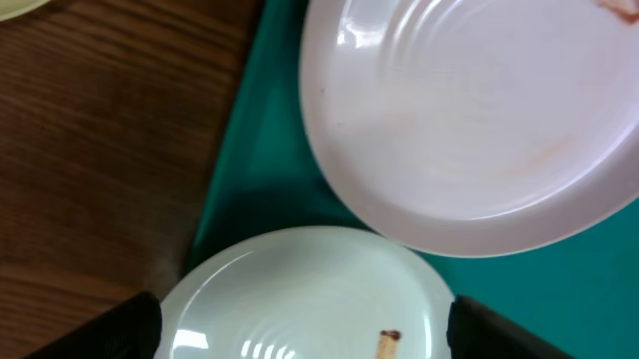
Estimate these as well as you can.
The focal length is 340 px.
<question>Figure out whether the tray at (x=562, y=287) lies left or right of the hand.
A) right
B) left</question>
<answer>A</answer>
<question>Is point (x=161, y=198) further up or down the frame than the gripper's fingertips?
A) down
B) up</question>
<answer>B</answer>
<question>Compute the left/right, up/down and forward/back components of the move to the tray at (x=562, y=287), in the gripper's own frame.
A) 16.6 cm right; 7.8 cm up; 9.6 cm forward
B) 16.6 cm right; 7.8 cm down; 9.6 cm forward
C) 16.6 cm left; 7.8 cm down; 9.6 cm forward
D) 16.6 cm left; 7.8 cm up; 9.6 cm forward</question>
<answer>B</answer>
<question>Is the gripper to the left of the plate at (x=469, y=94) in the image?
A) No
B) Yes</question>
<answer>B</answer>
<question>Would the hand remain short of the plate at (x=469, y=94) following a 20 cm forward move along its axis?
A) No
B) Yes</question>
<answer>A</answer>
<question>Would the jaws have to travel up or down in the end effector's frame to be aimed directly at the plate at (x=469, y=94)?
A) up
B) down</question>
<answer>A</answer>
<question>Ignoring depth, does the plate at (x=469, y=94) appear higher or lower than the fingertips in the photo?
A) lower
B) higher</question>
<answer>B</answer>
